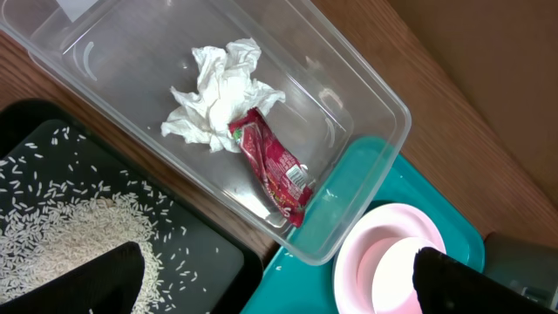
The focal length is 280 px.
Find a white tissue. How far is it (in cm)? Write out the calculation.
Pixel: (231, 94)
Opposite edges: (210, 146), (245, 39)
Apparent size = √((245 - 210)² + (146 - 39)²) = 113 px
Real size ≈ 12.2 cm
Depth = focal length × real size / apparent size = 280 × 12.2 / 113 = 30.2 cm
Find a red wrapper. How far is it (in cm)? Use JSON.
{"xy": [282, 174], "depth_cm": 31.8}
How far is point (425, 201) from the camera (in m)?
0.42
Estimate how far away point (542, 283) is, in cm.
37.6
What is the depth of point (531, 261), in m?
0.40
